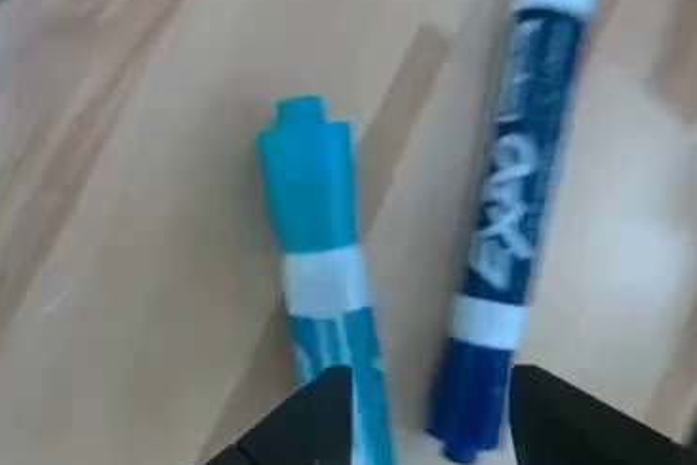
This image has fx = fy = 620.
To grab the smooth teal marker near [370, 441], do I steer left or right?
Left.
